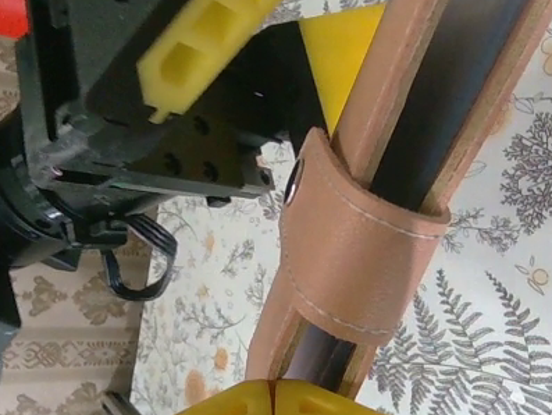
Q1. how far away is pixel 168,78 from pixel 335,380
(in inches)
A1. Best guess: 2.6 inches.

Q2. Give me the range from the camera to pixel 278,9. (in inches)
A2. Approximately 18.1 inches.

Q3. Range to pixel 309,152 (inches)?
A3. The depth is 3.4 inches.

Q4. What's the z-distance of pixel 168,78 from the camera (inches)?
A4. 4.4 inches from the camera.

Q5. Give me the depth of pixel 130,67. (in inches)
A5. Pixel 130,67 sits about 4.1 inches away.

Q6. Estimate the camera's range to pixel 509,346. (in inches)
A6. It's roughly 10.4 inches from the lens.

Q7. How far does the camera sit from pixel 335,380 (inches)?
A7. Approximately 3.5 inches.

